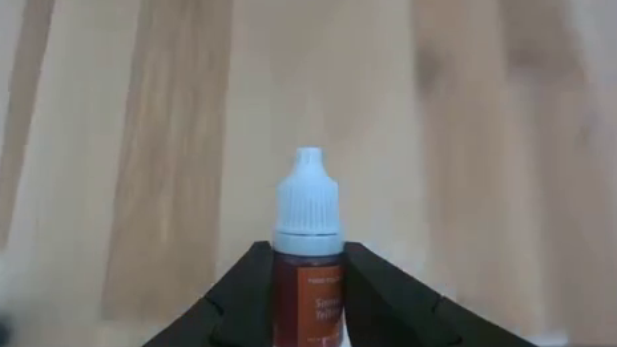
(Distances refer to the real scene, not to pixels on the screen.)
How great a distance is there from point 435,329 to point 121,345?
5.59 inches

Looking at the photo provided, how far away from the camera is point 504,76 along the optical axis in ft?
0.698

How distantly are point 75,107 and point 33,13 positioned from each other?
5.9cm

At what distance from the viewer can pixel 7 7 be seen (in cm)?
20.5

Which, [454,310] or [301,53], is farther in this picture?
[301,53]

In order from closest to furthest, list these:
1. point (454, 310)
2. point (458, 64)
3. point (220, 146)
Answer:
1. point (454, 310)
2. point (220, 146)
3. point (458, 64)

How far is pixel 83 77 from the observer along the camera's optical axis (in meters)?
0.196

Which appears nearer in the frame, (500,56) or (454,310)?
(454,310)

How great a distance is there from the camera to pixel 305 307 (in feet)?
0.311

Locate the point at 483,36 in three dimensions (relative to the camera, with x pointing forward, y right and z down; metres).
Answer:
(0.219, 0.083, -0.066)

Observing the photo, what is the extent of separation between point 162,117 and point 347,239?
0.099 metres

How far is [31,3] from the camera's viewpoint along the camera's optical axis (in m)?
0.207

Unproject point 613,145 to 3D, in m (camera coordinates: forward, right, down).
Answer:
(0.206, 0.135, -0.012)

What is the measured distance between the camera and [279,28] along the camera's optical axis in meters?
0.212

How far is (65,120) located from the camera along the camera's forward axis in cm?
18.9

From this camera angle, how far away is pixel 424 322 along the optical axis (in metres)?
0.067

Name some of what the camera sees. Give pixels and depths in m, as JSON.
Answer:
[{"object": "small reddish vial", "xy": [307, 279], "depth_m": 0.095}]

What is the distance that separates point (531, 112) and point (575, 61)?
0.036 meters
